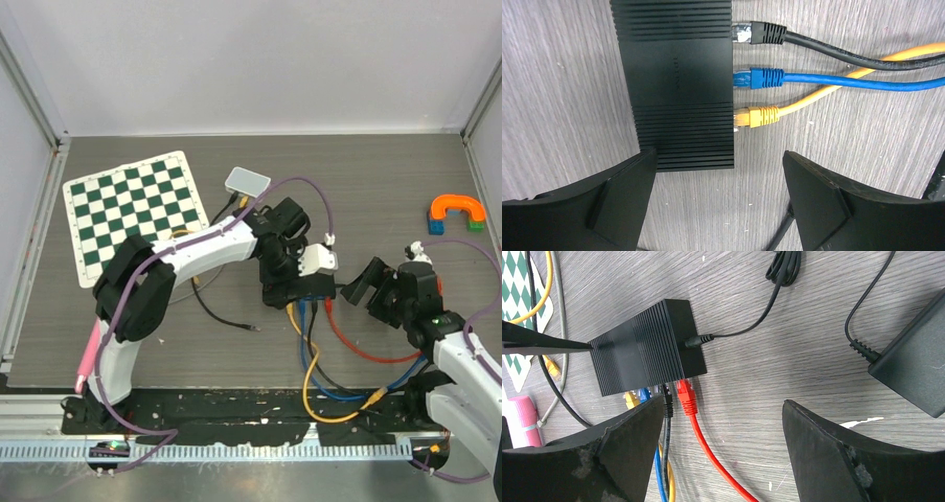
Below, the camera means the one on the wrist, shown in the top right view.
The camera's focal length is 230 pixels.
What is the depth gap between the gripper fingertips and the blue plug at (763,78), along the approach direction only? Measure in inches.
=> about 1.4 in
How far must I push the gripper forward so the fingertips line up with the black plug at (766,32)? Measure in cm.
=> about 5.0 cm
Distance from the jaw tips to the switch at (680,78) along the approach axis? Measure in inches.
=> about 1.1 in
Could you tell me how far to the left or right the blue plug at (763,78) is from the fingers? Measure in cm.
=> right: 2.9 cm
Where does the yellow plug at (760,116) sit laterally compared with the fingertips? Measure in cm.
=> right: 3.0 cm
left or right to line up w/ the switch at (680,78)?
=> left
